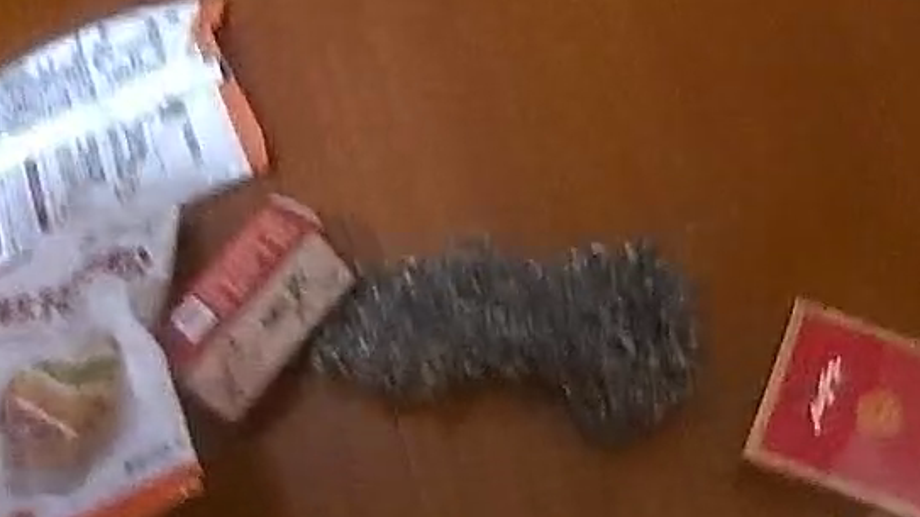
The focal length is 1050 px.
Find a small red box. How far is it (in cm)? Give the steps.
Location: (249, 322)
Opposite edges: (203, 266), (305, 350)
Apparent span = √((305 - 203)² + (350 - 266)²) = 132 px
Actual span ≈ 4.2 cm
Depth = focal length · actual span / apparent span = 1050 · 4.2 / 132 = 33.4 cm
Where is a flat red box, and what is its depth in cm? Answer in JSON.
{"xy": [892, 434], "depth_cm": 28.1}
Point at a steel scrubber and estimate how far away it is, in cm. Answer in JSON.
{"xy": [520, 331], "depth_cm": 31.7}
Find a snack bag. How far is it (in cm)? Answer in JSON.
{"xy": [78, 409], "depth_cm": 30.0}
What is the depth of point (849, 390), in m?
0.288
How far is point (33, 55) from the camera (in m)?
0.421
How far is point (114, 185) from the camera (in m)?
0.376
